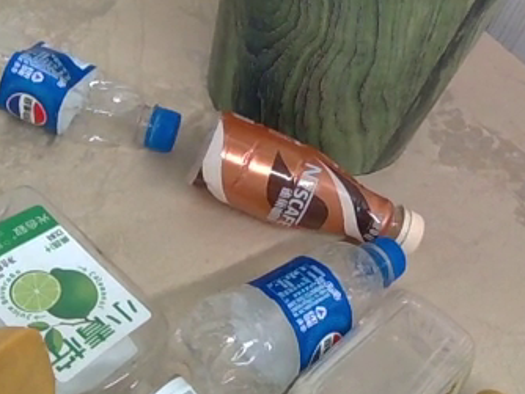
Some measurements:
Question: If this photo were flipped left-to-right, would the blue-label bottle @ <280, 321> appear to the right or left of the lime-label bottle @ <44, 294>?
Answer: Left.

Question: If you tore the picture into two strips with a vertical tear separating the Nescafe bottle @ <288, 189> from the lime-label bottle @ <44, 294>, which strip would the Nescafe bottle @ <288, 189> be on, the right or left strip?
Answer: Right.

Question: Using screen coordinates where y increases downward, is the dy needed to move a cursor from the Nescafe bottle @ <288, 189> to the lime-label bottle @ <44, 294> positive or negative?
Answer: Positive.

